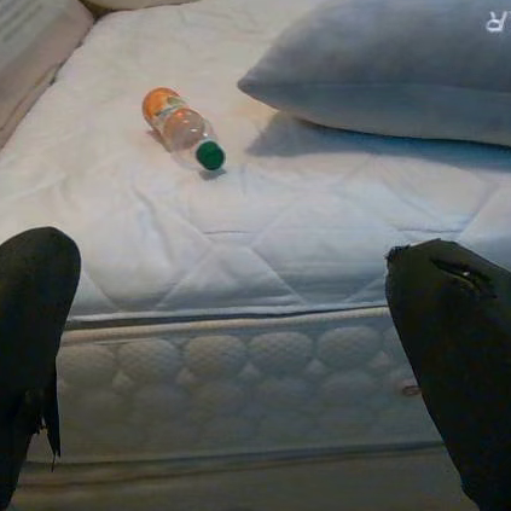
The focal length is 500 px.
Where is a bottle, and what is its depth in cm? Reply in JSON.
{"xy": [185, 133], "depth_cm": 60.1}
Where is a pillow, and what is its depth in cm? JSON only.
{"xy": [459, 57], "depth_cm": 45.1}
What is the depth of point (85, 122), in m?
0.766
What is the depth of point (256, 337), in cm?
50.8
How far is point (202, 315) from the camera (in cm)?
50.4
